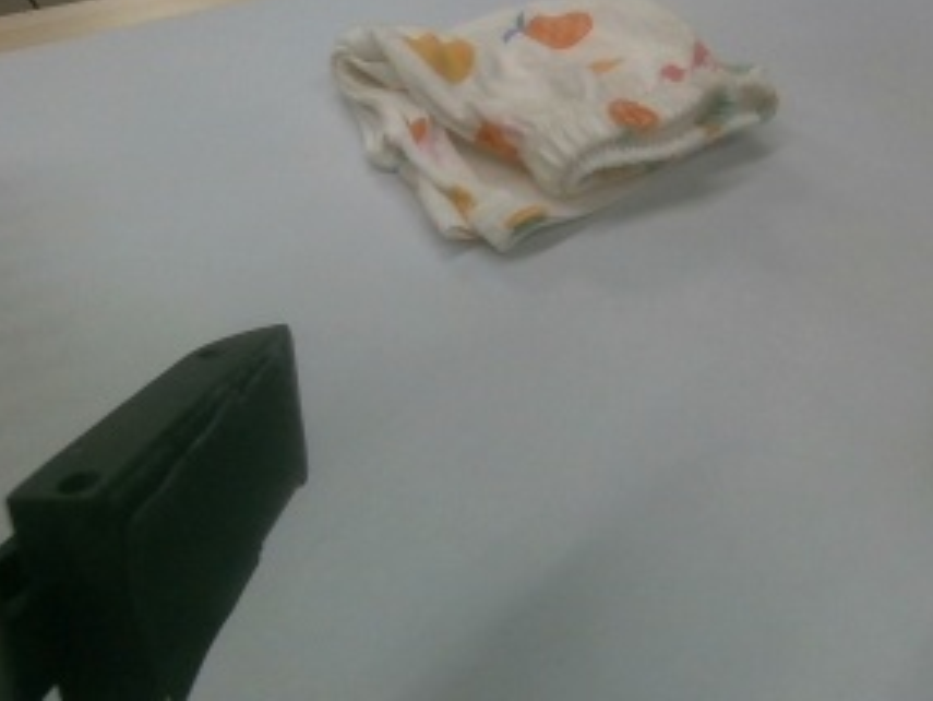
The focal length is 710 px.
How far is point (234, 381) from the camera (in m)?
0.077
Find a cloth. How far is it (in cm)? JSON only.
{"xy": [525, 109], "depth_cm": 23.8}
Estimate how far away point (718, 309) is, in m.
0.216
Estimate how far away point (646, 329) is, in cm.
20.8
